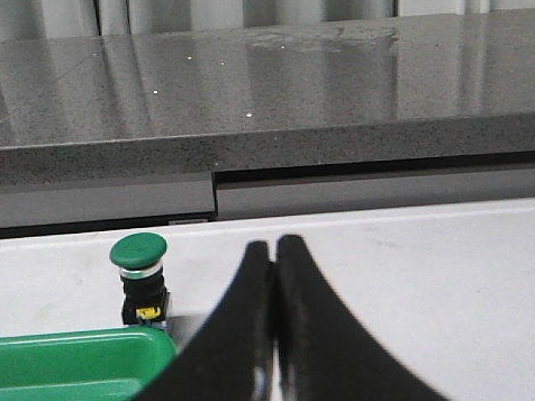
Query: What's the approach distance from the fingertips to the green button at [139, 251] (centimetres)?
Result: ~23 cm
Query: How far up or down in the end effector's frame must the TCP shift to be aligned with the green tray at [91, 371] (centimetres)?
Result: 21 cm down
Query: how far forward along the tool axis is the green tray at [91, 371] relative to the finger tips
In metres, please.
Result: ~0.19 m
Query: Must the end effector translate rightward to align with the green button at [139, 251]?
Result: no
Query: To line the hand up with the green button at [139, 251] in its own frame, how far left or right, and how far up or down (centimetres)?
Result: 9 cm to the left, 14 cm down
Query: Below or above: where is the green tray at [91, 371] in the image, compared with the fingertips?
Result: below
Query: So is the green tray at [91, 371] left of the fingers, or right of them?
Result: left
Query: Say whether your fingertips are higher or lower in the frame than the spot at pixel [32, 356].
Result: higher
